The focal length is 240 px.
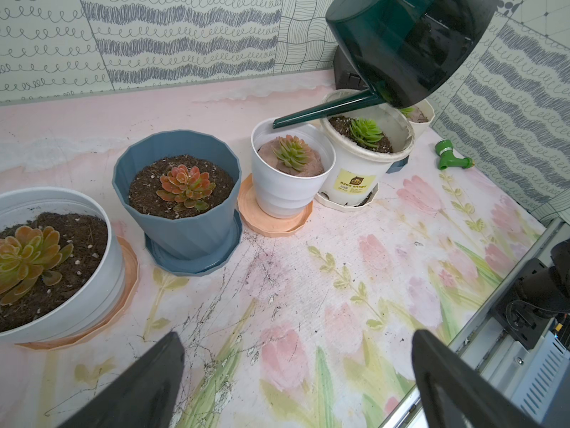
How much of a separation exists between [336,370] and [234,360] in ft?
0.433

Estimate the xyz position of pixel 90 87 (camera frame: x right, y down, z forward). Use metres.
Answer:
(-0.414, -0.254, 0.530)

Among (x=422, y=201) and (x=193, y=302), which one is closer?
(x=193, y=302)

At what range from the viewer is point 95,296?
23.4cm

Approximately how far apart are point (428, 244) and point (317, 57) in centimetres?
63.9

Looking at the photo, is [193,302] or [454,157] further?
[454,157]

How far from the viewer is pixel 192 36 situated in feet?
1.812

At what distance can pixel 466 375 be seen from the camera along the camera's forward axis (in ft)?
0.225

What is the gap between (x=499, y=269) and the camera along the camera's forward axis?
1.474 ft

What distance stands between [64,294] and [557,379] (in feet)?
2.128

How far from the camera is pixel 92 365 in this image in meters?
0.281

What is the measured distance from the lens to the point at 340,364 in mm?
320

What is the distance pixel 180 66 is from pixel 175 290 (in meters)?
0.507

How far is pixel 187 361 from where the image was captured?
0.972 ft

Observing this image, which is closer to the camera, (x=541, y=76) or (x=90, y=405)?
(x=90, y=405)

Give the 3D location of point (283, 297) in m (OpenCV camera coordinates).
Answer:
(-0.002, 0.115, 0.355)

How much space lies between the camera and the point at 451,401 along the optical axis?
7.6 centimetres
